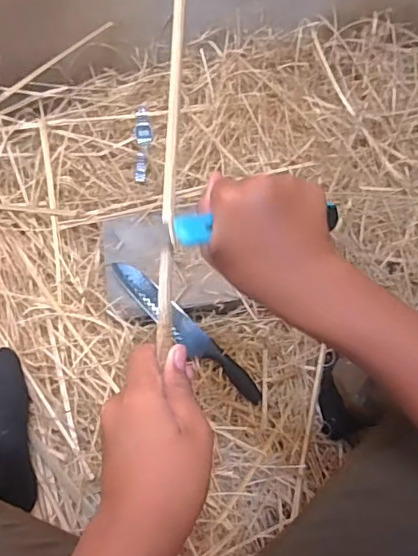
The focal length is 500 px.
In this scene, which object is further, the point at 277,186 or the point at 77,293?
the point at 77,293

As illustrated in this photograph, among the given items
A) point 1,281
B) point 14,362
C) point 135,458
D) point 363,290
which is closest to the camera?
point 135,458

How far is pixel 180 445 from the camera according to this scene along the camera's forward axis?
0.30 m

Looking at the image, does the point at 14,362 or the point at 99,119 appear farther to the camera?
the point at 99,119

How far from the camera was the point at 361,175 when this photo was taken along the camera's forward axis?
94.3 cm

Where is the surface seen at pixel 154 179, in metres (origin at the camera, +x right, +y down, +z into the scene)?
(-0.097, -0.170, 0.902)

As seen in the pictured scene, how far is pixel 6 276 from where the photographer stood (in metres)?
0.87

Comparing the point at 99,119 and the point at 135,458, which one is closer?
the point at 135,458

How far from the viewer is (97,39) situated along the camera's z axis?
957mm

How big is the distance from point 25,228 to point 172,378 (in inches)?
25.63

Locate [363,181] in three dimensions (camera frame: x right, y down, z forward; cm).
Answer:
(27.4, -16.8, 93.7)

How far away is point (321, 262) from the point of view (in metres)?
0.36

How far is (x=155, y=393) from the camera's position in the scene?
315 millimetres

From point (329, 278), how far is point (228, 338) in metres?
0.44

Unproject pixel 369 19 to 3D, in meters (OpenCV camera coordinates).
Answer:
(0.301, -0.485, 1.030)

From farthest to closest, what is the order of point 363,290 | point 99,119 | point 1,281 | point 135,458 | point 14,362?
point 99,119 → point 1,281 → point 14,362 → point 363,290 → point 135,458

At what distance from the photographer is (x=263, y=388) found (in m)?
0.76

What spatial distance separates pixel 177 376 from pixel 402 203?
706mm

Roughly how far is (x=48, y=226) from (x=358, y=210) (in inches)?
21.62

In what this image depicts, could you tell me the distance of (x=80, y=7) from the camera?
939 millimetres

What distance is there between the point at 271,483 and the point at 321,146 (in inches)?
23.80

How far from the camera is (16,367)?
76.4 centimetres

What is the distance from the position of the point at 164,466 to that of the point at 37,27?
0.92 metres
